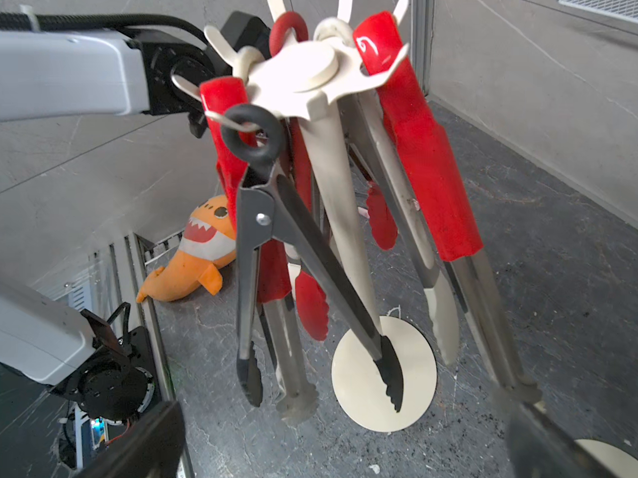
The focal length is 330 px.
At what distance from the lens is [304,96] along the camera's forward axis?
0.484 feet

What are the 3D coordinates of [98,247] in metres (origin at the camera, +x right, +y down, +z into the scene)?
(-0.420, 0.013, 0.690)

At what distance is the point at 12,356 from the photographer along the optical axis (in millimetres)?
346

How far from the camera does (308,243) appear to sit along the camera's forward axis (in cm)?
15.9

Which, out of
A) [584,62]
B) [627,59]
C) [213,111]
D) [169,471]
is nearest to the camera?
[169,471]

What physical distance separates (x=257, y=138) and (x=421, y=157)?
3.09 inches

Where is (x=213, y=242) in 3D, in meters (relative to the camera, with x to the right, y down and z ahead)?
(-0.163, 0.005, 0.546)

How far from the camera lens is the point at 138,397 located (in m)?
0.48

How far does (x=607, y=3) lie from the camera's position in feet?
1.07

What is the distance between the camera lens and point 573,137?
20.42 inches

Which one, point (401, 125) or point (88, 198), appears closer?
point (401, 125)

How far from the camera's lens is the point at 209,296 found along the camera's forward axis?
1.904 ft

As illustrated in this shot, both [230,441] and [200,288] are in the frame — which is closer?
[230,441]

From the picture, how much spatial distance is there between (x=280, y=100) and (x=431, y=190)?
84mm

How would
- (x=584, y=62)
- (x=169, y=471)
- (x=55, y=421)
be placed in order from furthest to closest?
(x=55, y=421)
(x=584, y=62)
(x=169, y=471)

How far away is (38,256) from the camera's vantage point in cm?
64.7

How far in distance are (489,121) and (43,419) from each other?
2.941 feet

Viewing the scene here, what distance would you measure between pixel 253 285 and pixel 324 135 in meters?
0.08

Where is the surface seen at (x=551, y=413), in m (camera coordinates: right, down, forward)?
(0.276, 0.192, 0.376)

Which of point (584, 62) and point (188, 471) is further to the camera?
point (584, 62)

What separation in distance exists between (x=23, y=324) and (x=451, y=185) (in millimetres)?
393

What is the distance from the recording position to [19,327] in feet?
1.11

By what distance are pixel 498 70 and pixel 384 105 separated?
1.918 ft
